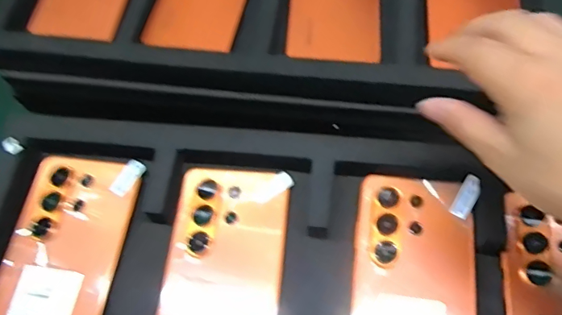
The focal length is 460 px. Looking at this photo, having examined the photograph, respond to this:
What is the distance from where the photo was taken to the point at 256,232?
32.2cm

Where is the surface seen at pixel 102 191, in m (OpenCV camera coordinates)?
(-0.133, 0.026, 0.340)

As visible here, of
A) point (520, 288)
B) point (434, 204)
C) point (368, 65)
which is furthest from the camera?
point (368, 65)

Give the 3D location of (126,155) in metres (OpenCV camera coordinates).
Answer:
(-0.116, -0.001, 0.347)

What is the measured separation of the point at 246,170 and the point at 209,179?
2.8 centimetres

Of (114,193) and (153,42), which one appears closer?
(114,193)

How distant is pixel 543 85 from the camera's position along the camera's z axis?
7.97 inches

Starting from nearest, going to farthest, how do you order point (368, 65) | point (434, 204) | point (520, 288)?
point (520, 288) → point (434, 204) → point (368, 65)

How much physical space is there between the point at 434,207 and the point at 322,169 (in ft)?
0.274

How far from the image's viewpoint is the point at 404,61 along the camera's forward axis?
1.218 ft

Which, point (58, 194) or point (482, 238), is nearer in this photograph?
point (482, 238)

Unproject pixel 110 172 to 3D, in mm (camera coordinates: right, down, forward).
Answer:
(-130, 11, 348)

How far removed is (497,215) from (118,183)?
271mm

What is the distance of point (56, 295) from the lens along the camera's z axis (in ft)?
0.998

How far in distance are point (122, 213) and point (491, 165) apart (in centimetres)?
24.5

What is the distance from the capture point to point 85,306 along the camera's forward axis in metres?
0.302

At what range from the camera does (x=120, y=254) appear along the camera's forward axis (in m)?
0.320

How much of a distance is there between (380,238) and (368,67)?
14.5 cm

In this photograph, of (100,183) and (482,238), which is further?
(100,183)

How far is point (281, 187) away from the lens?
33.5 cm

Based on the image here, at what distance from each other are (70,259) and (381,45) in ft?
0.955

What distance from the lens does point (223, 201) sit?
12.97 inches

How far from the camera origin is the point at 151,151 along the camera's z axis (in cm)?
33.9
